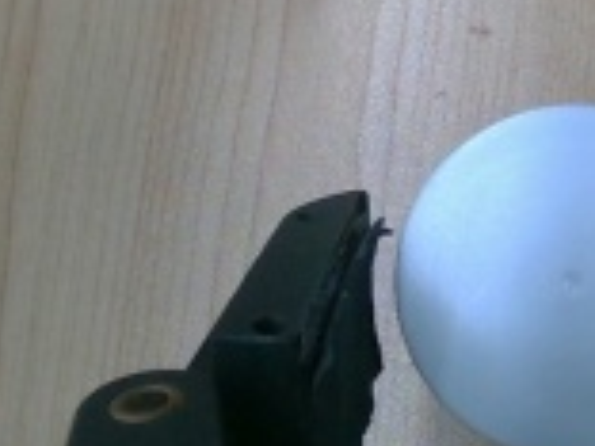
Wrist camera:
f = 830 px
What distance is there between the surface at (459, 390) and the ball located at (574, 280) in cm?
1.7cm
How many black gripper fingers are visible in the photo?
One finger
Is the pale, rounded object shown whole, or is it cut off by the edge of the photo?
The pale, rounded object is cut off by the right edge of the photo.
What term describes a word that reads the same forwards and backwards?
Such a word is called a palindrome.
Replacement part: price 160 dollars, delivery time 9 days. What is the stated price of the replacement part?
The stated price of the replacement part is 160 dollars.
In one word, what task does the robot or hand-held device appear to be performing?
Grasping
